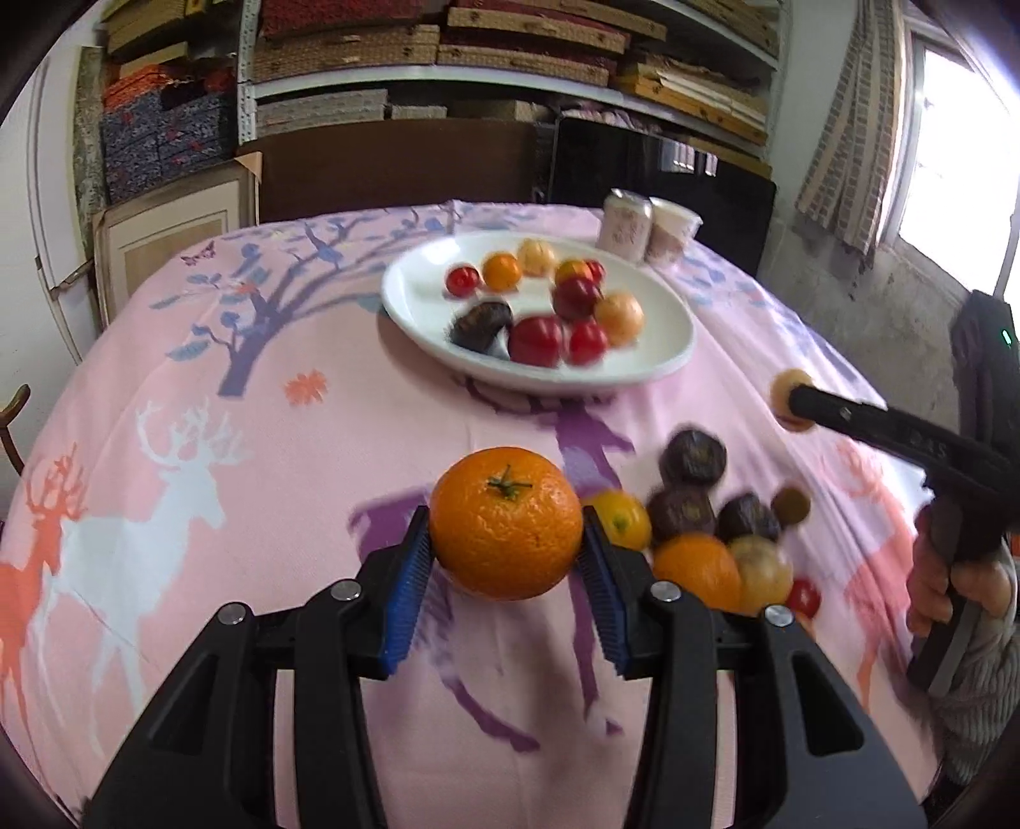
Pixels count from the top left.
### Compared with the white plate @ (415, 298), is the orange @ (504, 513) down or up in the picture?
Down

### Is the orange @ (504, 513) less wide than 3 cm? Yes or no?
No

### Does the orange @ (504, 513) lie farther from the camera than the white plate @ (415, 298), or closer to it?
Closer

